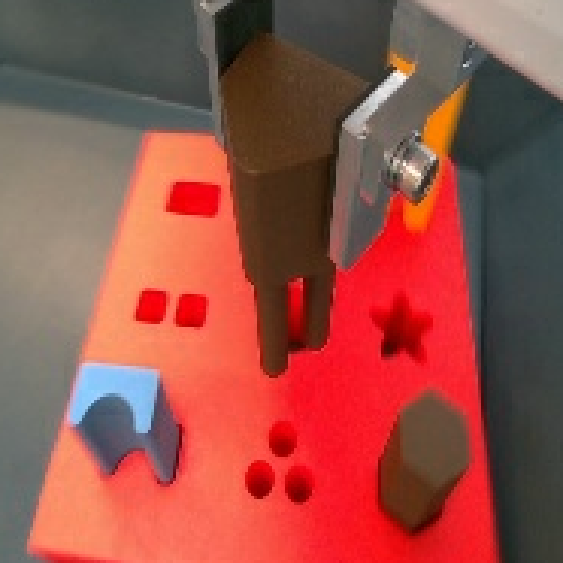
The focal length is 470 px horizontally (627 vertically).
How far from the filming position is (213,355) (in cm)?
27.7

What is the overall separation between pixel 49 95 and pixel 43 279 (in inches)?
6.81

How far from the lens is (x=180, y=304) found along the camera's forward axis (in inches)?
11.67

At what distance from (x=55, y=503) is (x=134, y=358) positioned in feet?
0.228

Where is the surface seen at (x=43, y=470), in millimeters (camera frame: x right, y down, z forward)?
(-151, 90, 298)

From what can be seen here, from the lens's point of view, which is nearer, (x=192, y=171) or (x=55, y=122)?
(x=192, y=171)

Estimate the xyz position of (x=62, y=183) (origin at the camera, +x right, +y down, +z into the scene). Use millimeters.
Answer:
(-192, -64, 406)

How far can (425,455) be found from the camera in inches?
7.89

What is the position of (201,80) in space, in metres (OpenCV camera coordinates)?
(-0.074, -0.139, 0.429)

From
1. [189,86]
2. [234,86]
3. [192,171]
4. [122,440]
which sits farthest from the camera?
[189,86]

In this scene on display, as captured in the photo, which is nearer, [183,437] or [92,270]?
[183,437]

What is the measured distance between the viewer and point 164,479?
0.789 feet

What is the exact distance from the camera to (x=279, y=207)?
0.401ft

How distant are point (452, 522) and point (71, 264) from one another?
0.985 ft

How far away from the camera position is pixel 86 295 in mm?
356

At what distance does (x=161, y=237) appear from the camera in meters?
0.315

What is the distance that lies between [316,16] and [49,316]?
26.9 cm

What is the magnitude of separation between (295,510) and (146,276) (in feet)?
0.467

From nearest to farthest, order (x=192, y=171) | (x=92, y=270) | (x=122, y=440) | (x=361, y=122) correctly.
(x=361, y=122)
(x=122, y=440)
(x=192, y=171)
(x=92, y=270)

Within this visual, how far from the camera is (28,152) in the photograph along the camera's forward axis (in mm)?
422

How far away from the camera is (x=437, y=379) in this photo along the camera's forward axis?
0.272 meters
